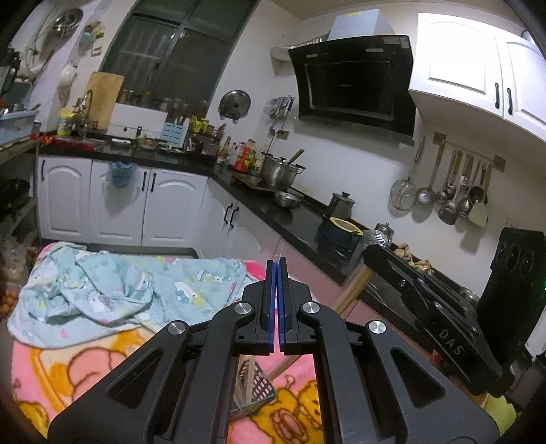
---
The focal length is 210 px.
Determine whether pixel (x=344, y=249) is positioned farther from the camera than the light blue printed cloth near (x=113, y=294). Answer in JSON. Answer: {"value": true}
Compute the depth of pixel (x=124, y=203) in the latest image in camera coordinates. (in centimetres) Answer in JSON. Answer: {"value_cm": 110.7}
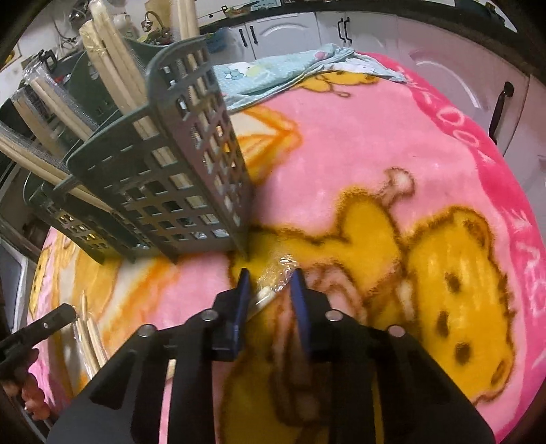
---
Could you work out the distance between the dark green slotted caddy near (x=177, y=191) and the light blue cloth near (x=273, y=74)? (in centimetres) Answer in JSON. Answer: {"value_cm": 27.5}
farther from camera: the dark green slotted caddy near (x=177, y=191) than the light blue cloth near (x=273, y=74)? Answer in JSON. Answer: {"value": false}
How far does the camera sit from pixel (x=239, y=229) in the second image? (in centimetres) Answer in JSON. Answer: {"value_cm": 12.6}
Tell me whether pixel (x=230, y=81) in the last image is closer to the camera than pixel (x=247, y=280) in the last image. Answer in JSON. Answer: {"value": false}
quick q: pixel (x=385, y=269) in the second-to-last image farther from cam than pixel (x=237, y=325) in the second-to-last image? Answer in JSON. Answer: {"value": true}
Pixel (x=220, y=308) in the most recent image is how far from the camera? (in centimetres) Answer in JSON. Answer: {"value_cm": 8.6}
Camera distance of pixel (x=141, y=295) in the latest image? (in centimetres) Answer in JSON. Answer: {"value_cm": 13.4}
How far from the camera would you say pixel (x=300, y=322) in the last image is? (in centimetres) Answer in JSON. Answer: {"value_cm": 8.6}
